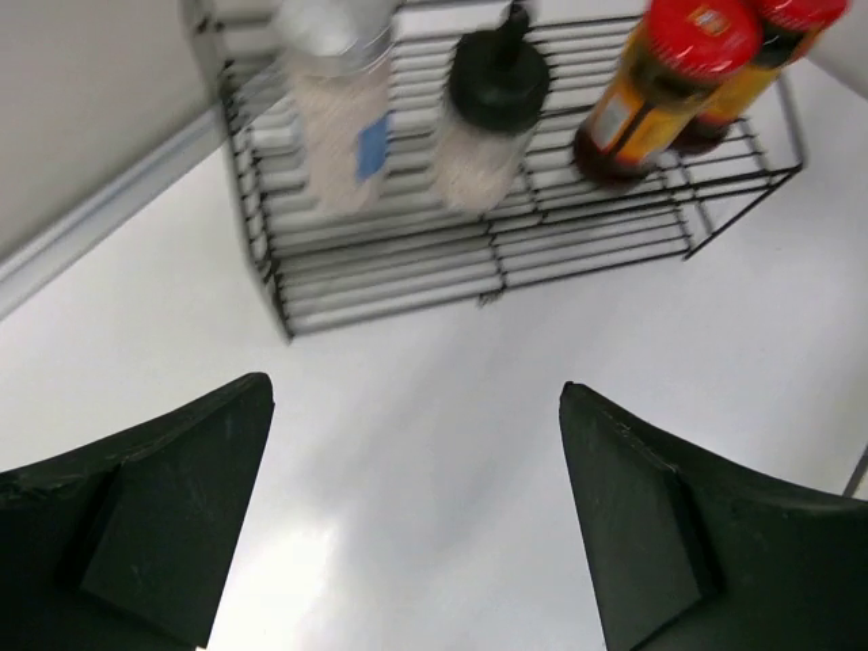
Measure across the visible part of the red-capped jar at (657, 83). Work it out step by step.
Actual size: about 5.8 cm
Endpoints: (624, 53), (693, 116)
Size in the image = sqrt((693 - 624)^2 + (116 - 53)^2) = 93 px
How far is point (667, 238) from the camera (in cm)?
57.7
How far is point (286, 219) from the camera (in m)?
0.528
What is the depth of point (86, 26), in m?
0.408
